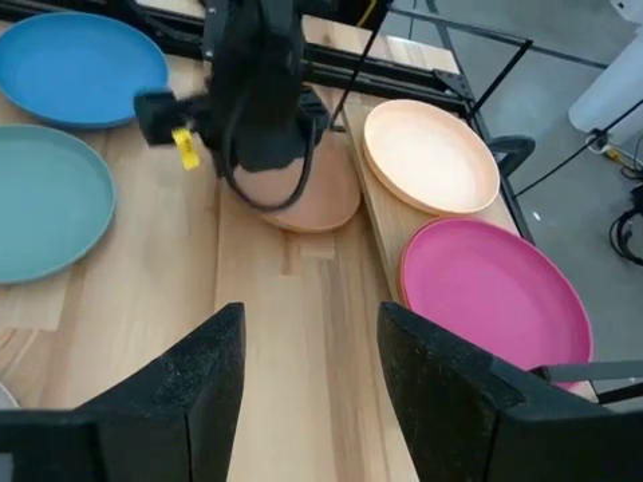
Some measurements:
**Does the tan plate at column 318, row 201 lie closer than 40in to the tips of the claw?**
Yes.

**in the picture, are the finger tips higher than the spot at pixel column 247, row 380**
Yes.

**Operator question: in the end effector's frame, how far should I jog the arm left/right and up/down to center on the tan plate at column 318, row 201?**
Right 1.6in, then down 3.3in.

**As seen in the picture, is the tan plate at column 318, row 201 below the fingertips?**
No.

